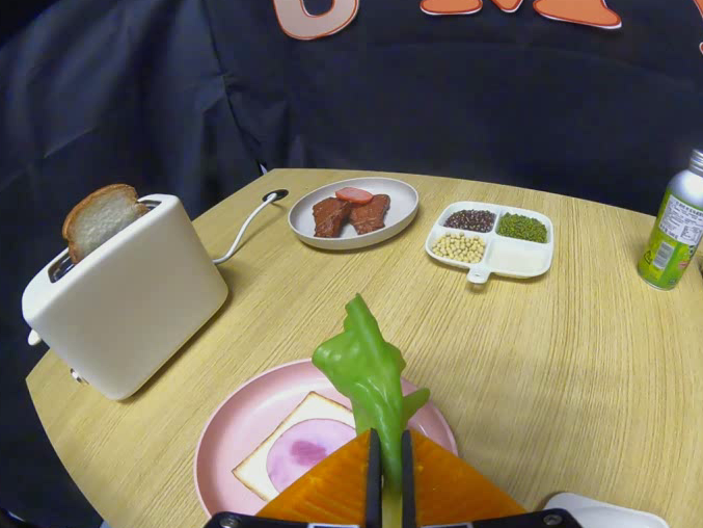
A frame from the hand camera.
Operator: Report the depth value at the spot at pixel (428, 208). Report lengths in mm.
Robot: Approx. 531 millimeters
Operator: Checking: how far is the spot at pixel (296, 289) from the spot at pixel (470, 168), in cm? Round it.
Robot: Approx. 50 centimeters
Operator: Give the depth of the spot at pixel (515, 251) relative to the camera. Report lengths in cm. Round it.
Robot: Approx. 37 centimeters
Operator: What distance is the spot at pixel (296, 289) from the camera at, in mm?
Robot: Approx. 426 millimeters
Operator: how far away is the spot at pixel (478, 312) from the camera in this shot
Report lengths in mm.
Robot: Approx. 327 millimeters
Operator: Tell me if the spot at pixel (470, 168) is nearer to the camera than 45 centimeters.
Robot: No
